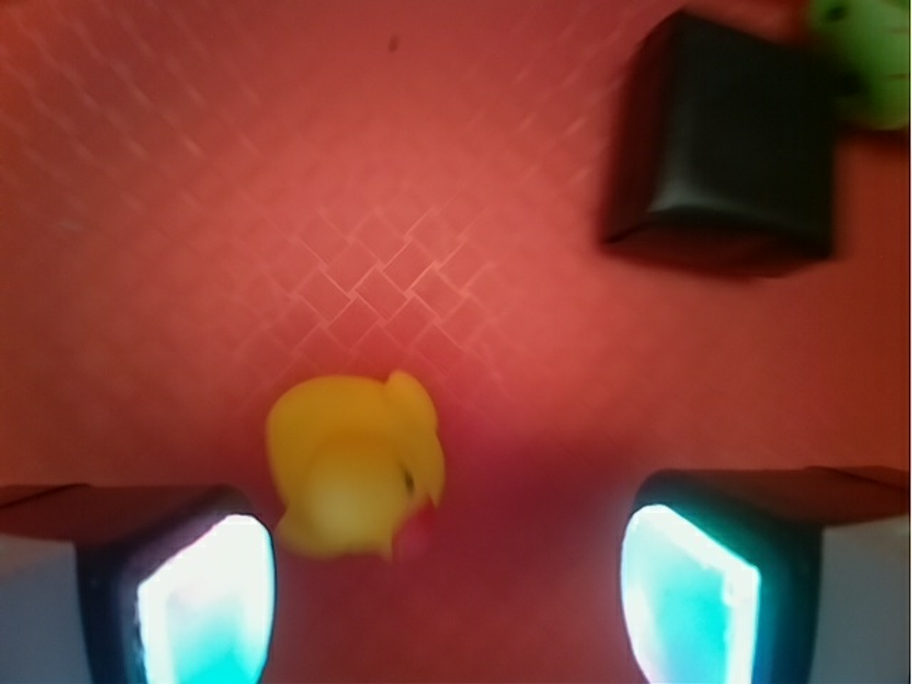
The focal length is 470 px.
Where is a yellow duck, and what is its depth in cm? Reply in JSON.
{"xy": [356, 455], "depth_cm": 7.2}
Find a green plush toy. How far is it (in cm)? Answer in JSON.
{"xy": [862, 34], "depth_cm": 8.9}
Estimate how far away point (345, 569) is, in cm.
9.8
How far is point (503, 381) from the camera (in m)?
0.102
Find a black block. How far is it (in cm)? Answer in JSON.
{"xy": [723, 174], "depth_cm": 8.3}
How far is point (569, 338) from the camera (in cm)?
10.3
